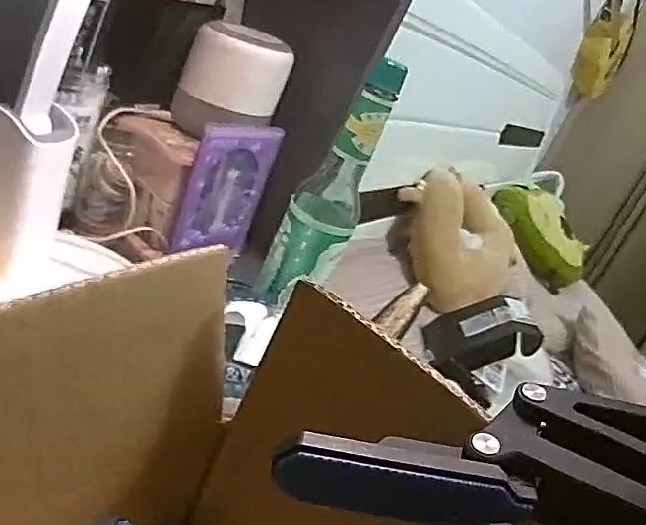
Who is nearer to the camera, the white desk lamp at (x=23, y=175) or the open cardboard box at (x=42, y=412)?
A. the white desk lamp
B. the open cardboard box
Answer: B. the open cardboard box
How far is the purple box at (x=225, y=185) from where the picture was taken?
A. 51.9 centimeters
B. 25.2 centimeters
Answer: A. 51.9 centimeters
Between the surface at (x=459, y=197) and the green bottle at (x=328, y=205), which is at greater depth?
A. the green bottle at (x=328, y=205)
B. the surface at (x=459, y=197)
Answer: B. the surface at (x=459, y=197)
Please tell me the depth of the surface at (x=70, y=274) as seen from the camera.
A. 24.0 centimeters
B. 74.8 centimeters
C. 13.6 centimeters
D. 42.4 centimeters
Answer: D. 42.4 centimeters
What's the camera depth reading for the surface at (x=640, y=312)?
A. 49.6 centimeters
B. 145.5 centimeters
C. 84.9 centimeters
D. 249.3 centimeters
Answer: D. 249.3 centimeters
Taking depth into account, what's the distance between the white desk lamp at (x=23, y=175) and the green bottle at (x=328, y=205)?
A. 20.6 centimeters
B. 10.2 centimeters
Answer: A. 20.6 centimeters
